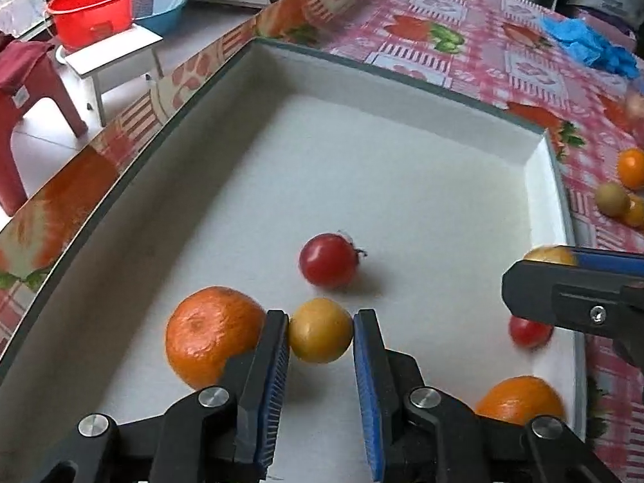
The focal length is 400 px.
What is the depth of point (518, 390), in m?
0.122
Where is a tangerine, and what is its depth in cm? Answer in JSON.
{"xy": [215, 324], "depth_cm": 12.1}
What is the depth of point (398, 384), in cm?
8.5
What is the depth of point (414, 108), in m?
0.249
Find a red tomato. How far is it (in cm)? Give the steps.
Location: (330, 257)
Edge pixels: (301, 250), (357, 270)
Size in pixels = sqrt((357 - 301)**2 + (270 - 250)**2) = 59 px
Real size ~ 2.4 cm
Depth = focal length * real size / size in pixels = 400 * 2.4 / 59 = 16.3 cm
